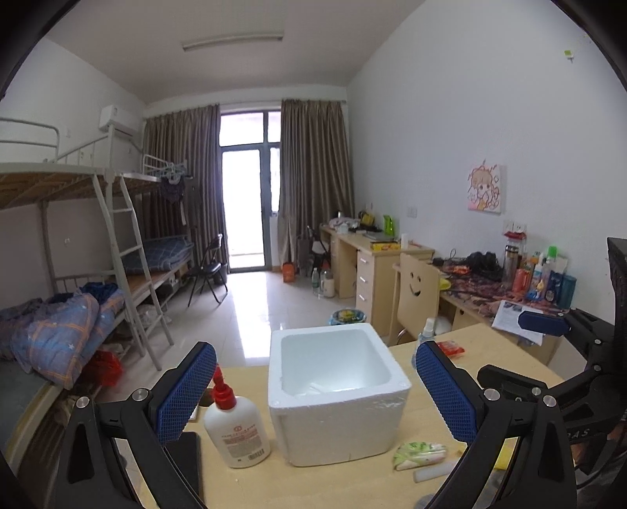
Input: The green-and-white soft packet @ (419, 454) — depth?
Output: I'd say 26 centimetres.
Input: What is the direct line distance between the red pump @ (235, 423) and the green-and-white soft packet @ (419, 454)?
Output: Around 27 centimetres, point to point.
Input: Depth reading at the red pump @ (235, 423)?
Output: Close to 24 centimetres.
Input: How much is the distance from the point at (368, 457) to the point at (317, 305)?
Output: Roughly 230 centimetres.
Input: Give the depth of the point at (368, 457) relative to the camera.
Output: About 30 centimetres from the camera.
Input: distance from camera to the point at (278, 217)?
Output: 352 centimetres, roughly.
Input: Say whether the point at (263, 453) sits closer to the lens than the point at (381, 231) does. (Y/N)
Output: Y
